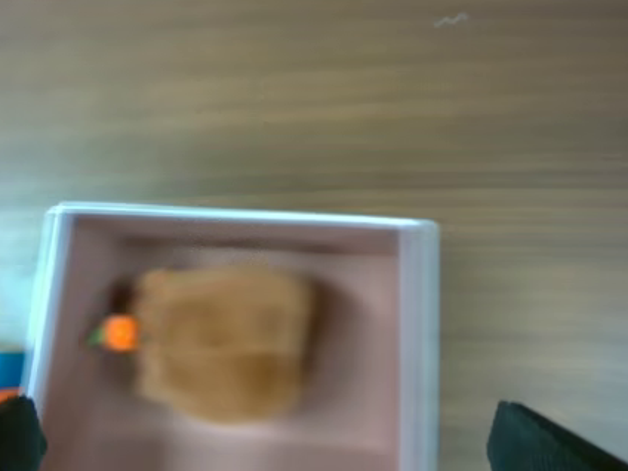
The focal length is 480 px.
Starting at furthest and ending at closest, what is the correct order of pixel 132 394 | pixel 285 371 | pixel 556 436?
pixel 132 394 > pixel 285 371 > pixel 556 436

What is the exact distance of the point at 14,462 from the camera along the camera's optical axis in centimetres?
7.9

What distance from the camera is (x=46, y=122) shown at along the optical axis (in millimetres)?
354

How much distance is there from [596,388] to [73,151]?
39.0 cm

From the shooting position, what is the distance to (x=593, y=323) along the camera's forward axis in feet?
1.050

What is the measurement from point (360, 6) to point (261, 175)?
15.2 cm

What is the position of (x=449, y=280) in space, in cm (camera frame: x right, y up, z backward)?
(8.8, -3.0, -32.6)

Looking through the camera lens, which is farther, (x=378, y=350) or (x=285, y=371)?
(x=378, y=350)

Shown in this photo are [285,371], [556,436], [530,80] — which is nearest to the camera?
[556,436]

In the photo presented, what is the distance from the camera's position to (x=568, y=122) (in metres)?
0.350

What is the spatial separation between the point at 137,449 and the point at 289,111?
0.838ft

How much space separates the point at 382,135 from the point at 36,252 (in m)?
0.264

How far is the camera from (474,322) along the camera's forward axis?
12.59 inches

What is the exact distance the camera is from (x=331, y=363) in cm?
31.3

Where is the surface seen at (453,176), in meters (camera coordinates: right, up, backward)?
(0.095, 0.040, -0.342)

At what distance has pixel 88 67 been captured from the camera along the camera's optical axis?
14.31 inches

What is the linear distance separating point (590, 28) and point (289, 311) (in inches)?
11.88

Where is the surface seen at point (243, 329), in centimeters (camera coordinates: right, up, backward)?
(-3.7, -4.9, -24.7)

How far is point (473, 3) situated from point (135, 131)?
26.8 centimetres

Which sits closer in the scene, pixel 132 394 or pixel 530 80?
pixel 132 394

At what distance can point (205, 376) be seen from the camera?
0.775ft

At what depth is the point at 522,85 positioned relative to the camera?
1.170 feet

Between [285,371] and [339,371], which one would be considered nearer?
[285,371]
